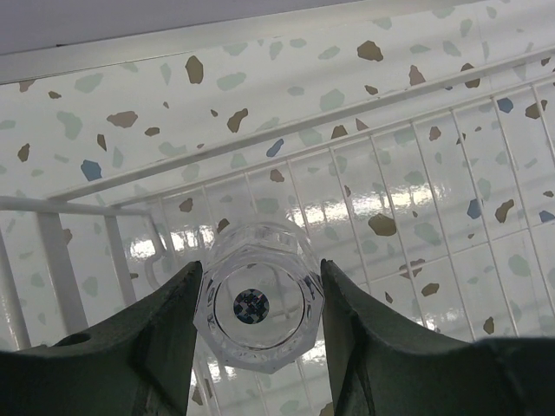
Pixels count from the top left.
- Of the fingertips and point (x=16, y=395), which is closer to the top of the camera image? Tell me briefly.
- The fingertips are nearer the top of the camera image than point (x=16, y=395).
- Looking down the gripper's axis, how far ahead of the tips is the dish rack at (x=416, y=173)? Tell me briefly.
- Close to 10.3cm.
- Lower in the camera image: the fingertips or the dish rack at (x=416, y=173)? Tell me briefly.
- The fingertips are lower in the camera image.
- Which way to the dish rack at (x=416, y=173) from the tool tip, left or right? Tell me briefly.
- Right, no doubt.
